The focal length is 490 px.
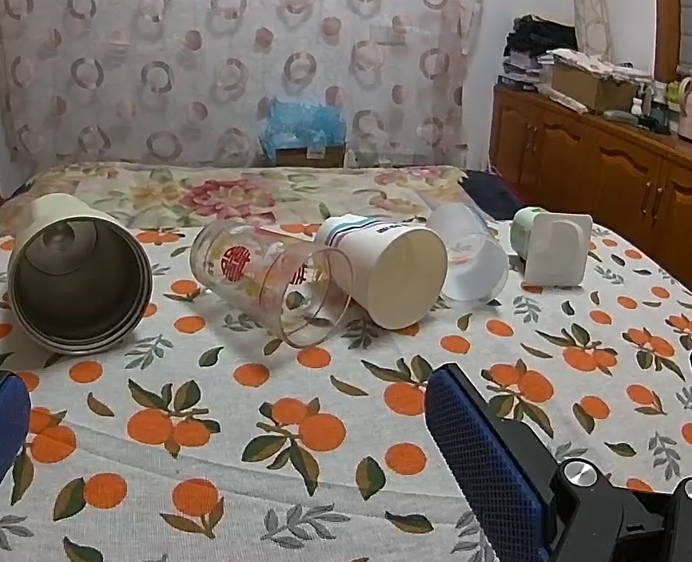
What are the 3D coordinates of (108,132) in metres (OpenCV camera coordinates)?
(-1.064, -0.674, 1.971)

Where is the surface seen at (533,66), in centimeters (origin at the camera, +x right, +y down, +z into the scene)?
(92.4, -94.7, 202.7)

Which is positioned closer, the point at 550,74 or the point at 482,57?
the point at 550,74

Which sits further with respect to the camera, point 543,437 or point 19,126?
point 19,126

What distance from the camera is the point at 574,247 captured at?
1.305 feet

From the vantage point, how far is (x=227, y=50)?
1938 millimetres

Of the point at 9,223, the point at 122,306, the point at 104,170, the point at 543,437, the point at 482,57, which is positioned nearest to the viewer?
the point at 543,437

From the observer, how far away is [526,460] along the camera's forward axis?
0.084 m

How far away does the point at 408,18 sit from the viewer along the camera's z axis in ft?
6.615

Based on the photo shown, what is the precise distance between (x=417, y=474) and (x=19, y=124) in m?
2.364

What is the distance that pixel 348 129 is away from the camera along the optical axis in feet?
7.277

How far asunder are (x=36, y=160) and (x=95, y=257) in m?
2.129

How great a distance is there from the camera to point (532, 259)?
0.396 m

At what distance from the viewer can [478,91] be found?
2.283 m

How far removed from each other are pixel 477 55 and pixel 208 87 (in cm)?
132.0

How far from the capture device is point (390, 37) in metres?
2.050

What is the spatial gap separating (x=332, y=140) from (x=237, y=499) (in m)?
2.024
